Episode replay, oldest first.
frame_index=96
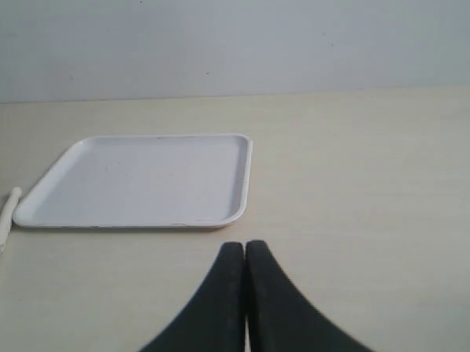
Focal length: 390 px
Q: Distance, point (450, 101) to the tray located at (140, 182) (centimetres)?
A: 48.6 cm
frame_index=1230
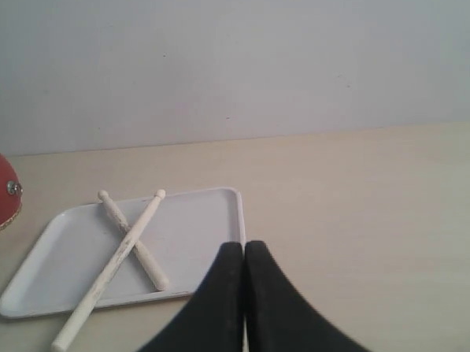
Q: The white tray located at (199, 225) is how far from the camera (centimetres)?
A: 49.2 cm
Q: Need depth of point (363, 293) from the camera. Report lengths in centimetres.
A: 36.8 cm
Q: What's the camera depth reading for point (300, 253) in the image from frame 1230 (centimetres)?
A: 42.5 cm
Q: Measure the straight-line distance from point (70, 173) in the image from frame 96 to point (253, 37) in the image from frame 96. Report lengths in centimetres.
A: 34.3 cm
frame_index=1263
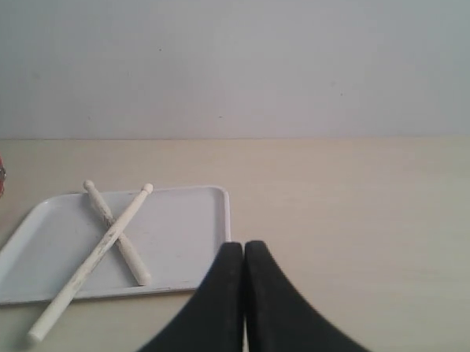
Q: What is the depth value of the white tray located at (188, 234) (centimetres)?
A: 46.8 cm
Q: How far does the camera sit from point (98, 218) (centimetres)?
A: 50.8 cm
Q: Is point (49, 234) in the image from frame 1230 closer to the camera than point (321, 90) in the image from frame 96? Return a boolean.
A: true
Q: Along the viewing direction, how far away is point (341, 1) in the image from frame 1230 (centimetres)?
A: 55.9 cm
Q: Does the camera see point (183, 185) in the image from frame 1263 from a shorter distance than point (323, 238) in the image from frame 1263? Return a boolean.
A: false
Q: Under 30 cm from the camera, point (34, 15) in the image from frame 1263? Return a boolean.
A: false
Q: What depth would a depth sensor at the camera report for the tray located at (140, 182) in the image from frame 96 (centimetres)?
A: 47.9 cm
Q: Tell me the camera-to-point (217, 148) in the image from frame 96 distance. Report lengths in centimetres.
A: 53.1 cm
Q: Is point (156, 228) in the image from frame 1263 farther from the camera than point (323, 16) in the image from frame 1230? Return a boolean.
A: false
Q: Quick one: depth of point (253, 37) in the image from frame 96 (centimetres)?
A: 61.5 cm
